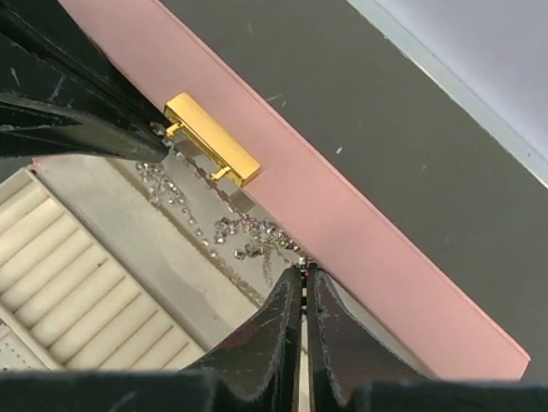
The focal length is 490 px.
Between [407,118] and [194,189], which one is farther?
[407,118]

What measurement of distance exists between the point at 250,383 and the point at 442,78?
17.48 inches

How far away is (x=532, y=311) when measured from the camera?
396 mm

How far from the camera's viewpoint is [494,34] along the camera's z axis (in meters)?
0.406

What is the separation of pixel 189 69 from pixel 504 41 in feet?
1.150

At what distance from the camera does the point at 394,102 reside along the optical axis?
1.435ft

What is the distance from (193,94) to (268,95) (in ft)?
0.930

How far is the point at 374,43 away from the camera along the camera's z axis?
452 mm

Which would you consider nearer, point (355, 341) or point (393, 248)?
point (355, 341)

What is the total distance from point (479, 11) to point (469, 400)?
17.42 inches

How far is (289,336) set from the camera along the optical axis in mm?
95

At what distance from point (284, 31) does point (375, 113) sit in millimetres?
110

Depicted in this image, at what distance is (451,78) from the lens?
1.496 ft

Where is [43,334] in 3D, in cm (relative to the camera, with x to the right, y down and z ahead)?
(-13.0, 7.3, 28.7)

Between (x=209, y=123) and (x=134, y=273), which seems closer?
(x=209, y=123)

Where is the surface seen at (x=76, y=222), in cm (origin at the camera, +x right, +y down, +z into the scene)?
(-11.8, 1.0, 30.5)

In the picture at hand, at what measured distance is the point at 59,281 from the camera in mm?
298

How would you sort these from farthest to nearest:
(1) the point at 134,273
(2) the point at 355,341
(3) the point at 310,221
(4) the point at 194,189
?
(1) the point at 134,273
(4) the point at 194,189
(3) the point at 310,221
(2) the point at 355,341

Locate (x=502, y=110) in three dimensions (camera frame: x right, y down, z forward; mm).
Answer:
(217, -91, 448)

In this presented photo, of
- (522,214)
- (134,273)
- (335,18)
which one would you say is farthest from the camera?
(335,18)

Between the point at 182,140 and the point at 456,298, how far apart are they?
9.3 cm

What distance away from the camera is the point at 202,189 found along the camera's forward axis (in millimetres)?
171

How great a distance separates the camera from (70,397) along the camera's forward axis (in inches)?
1.33
